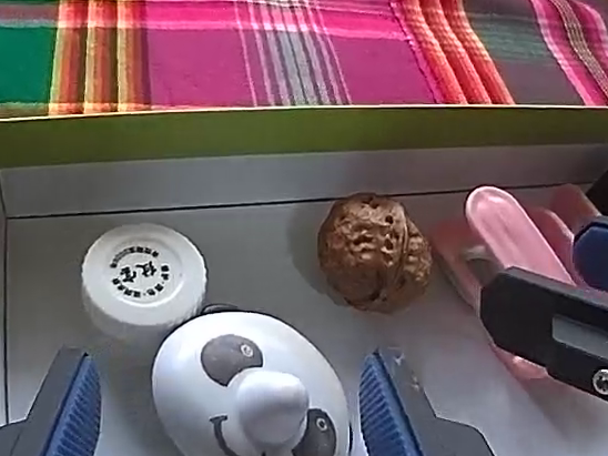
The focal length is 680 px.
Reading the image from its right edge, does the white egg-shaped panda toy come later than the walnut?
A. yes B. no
A
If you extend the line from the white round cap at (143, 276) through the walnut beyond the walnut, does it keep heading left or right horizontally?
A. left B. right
B
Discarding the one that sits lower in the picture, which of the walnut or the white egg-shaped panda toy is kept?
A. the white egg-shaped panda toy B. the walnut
B
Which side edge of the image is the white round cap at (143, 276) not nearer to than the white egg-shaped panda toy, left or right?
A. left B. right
B
